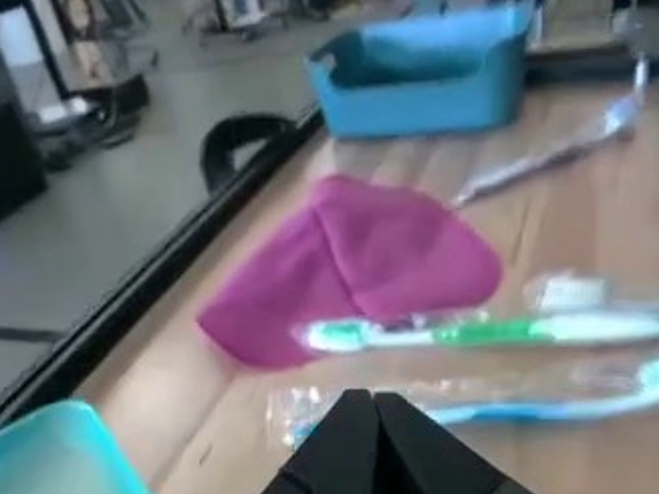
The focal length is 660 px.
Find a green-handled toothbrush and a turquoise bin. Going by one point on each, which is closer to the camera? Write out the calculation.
Green-handled toothbrush: at (573, 327), depth ≈ 32.0 cm
Turquoise bin: at (398, 91), depth ≈ 59.1 cm
Comparison: 32.0 < 59.1
Answer: green-handled toothbrush
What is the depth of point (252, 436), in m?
0.316
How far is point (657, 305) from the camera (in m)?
0.329
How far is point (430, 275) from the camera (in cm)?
40.3
